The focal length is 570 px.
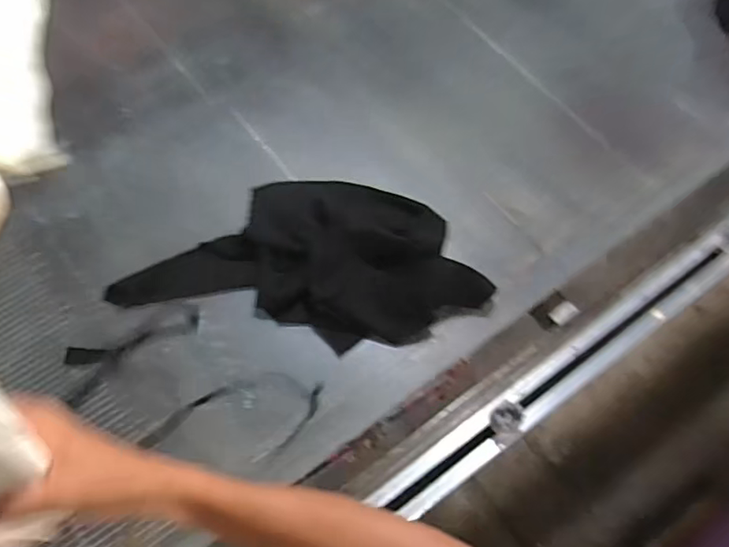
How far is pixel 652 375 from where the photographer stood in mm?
1557

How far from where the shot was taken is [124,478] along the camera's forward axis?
37.8 centimetres

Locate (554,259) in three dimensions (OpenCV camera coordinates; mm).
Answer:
(265, -13, 848)

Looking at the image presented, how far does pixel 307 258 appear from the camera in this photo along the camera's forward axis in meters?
0.78

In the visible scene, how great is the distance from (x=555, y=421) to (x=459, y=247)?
2.685 ft

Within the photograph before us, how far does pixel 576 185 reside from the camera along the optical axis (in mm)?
883

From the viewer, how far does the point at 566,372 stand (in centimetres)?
72.9

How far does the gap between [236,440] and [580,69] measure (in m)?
0.80

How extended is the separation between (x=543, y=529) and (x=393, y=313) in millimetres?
954

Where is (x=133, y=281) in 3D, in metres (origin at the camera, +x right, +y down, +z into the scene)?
(-0.310, 0.013, 0.744)

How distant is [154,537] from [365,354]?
346mm

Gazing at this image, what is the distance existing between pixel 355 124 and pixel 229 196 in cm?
23.7

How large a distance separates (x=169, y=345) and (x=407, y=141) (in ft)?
1.63

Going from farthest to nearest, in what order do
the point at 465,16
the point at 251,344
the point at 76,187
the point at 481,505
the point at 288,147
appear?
the point at 481,505
the point at 465,16
the point at 288,147
the point at 76,187
the point at 251,344

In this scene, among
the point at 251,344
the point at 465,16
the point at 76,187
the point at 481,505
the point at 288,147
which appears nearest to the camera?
the point at 251,344

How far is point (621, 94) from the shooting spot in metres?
1.00

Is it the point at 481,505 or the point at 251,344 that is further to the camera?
the point at 481,505

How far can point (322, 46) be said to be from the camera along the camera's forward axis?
1.02m

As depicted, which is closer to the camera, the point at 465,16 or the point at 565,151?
the point at 565,151

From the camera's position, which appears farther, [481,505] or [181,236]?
[481,505]

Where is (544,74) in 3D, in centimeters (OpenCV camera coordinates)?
(28.7, -31.3, 102.3)

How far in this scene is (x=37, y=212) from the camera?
789mm

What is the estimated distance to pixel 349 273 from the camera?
2.579ft
